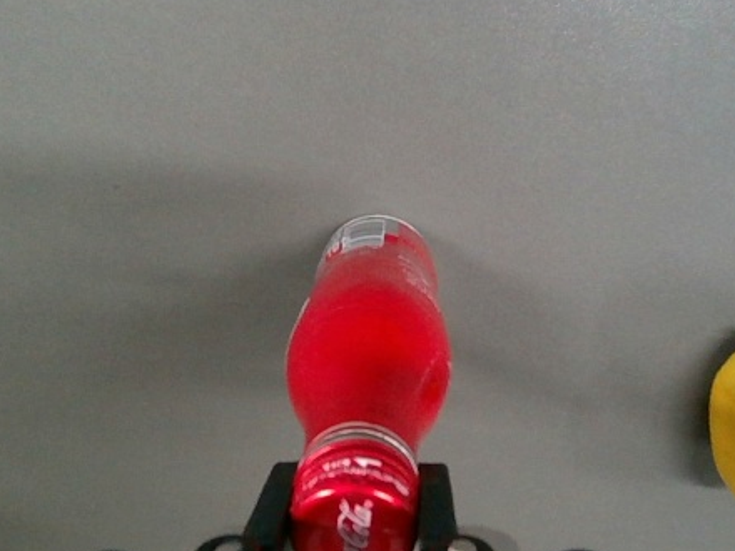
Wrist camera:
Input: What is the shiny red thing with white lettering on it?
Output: It is a Coke bottle.
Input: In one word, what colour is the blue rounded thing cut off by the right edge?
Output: Yellow
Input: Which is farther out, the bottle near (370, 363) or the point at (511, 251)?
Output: the point at (511, 251)
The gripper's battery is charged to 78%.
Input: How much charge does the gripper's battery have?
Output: 78%
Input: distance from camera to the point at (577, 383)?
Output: 12.4 inches
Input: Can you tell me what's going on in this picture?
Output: A gripper with black fingers holds a red Coke bottle over a plain grey surface, with part of a yellow object at the right edge.
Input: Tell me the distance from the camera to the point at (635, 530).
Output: 13.3 inches
